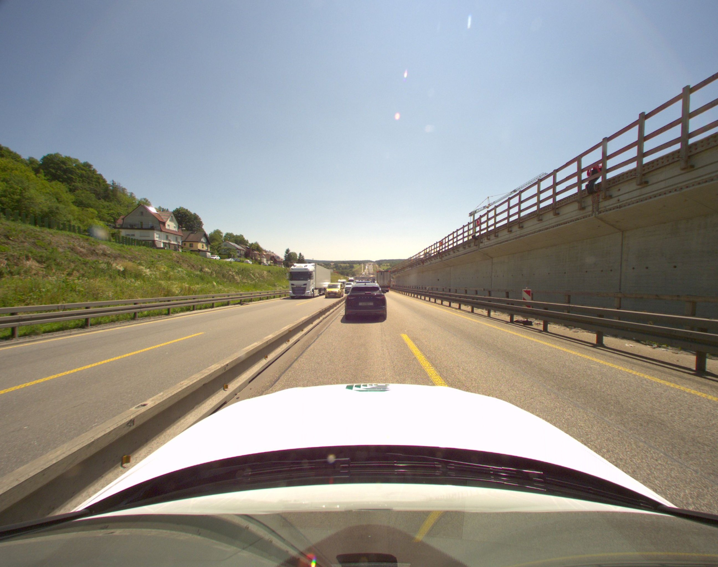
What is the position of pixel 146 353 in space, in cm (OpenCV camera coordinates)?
(-499, 161, 616)

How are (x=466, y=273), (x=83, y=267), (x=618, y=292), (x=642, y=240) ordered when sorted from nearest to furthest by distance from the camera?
(x=642, y=240)
(x=618, y=292)
(x=83, y=267)
(x=466, y=273)

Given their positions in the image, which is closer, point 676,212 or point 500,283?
point 676,212

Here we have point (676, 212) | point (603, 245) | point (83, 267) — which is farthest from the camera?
point (83, 267)

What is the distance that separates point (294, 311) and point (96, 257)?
17504 millimetres

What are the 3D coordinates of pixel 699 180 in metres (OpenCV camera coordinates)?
(8.43, -2.51, 6.75)

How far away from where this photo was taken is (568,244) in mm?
12423

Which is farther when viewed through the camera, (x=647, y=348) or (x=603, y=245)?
(x=603, y=245)

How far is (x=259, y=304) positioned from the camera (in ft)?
68.5

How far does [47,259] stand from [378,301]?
773 inches

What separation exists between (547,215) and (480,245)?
739cm

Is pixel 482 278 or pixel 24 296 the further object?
pixel 482 278

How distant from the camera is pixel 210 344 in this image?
22.8ft

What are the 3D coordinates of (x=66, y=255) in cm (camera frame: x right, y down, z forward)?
(-1944, -168, 1752)

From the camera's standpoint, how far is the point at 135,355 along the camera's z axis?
590 cm

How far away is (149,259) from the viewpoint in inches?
1126

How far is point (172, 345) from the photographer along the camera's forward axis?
6852 mm

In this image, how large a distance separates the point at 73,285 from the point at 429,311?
1745cm

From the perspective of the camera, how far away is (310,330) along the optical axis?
8933mm

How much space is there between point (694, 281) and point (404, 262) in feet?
173

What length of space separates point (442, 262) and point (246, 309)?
21.5 meters

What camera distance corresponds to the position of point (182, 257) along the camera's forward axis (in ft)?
117

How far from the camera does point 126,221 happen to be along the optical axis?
6701cm
